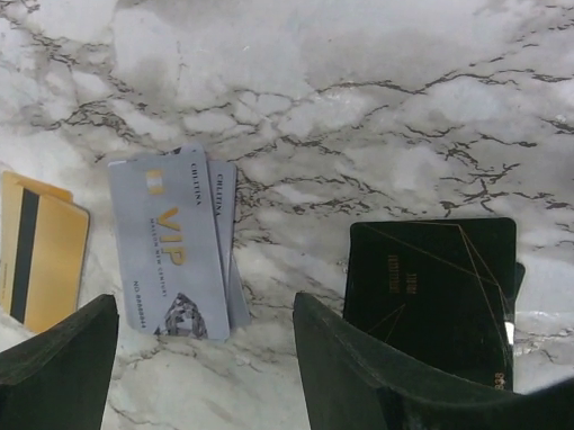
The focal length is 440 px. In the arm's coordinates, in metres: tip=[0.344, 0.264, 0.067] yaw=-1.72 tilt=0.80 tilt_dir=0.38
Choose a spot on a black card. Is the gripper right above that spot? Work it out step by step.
Black card: at (433, 286)
Going straight down, the gripper lands at: (261, 268)
Offset right in the picture ≈ 0.069 m
Offset up in the picture ≈ 0.001 m
Picture right, in the arm's axes = (cos(yaw), sin(yaw)) = (cos(-1.72), sin(-1.72)) = (-0.149, -0.989)
Picture up, in the arm's axes = (-sin(yaw), cos(yaw)) = (0.989, -0.149)
Move = offset right * picture right + offset up * picture up = 0.069 * (-0.149, -0.989) + 0.001 * (0.989, -0.149) = (-0.009, -0.068) m
New position = tip + move = (0.344, 0.264) + (-0.009, -0.068) = (0.335, 0.196) m
Length of the move = sqrt((-0.009)^2 + (-0.068)^2) = 0.069 m
Lined up (within 0.02 m)? 0.069 >= 0.02, so no
